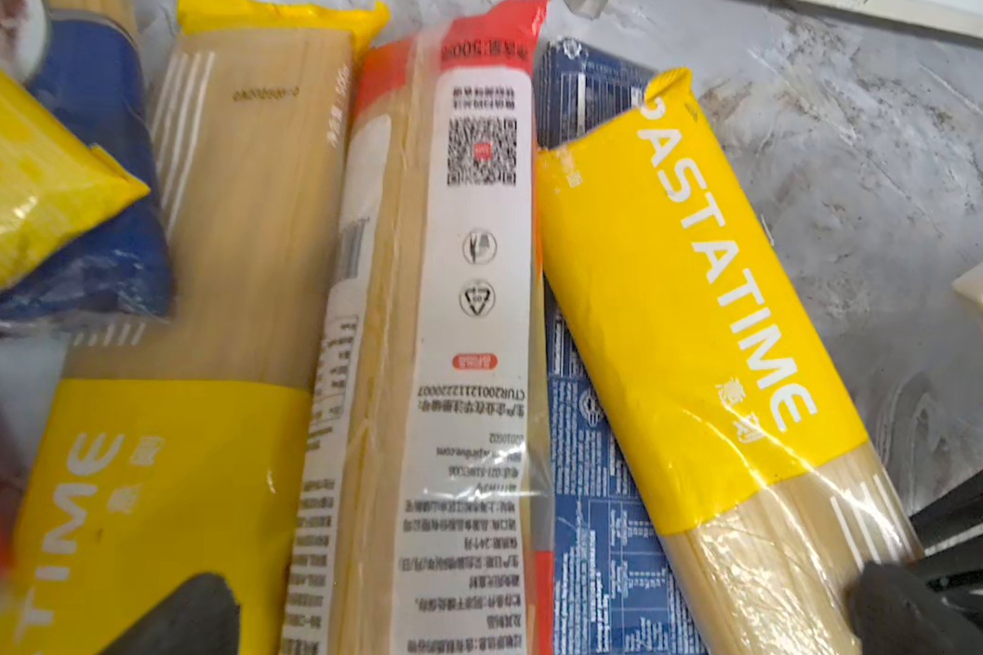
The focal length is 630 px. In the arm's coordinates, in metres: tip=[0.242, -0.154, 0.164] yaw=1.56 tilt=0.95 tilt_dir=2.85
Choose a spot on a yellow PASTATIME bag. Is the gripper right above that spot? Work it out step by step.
Yellow PASTATIME bag: pixel (166, 464)
Going straight down, the gripper lands at: (424, 594)
Gap right in the picture: about -0.072 m
Gap up in the picture: about 0.033 m
Picture right, in the arm's axes = (cos(yaw), sin(yaw)) = (cos(1.56), sin(1.56)) = (0.011, 1.000)
Picture up, in the arm's axes = (-sin(yaw), cos(yaw)) = (-1.000, 0.011)
Move = gap right * picture right + gap up * picture up = -0.072 * (0.011, 1.000) + 0.033 * (-1.000, 0.011) = (-0.034, -0.072) m
Goal = tip + move = (0.242, -0.154) + (-0.034, -0.072) = (0.208, -0.226) m
Distance to move = sqrt((-0.034)^2 + (-0.072)^2) = 0.080 m
Lined up (within 0.02 m)? 0.080 >= 0.02, so no
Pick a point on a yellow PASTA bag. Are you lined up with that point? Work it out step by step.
Yellow PASTA bag: pixel (768, 498)
Going straight down, the gripper lands at: (424, 594)
Gap right in the picture: about 0.119 m
Gap up in the picture: about 0.026 m
Picture right, in the arm's axes = (cos(yaw), sin(yaw)) = (cos(1.56), sin(1.56)) = (0.011, 1.000)
Picture up, in the arm's axes = (-sin(yaw), cos(yaw)) = (-1.000, 0.011)
Move = gap right * picture right + gap up * picture up = 0.119 * (0.011, 1.000) + 0.026 * (-1.000, 0.011) = (-0.025, 0.119) m
Goal = tip + move = (0.242, -0.154) + (-0.025, 0.119) = (0.217, -0.035) m
Distance to move = sqrt((-0.025)^2 + 0.119^2) = 0.122 m
Lined up (within 0.02 m)? 0.122 >= 0.02, so no
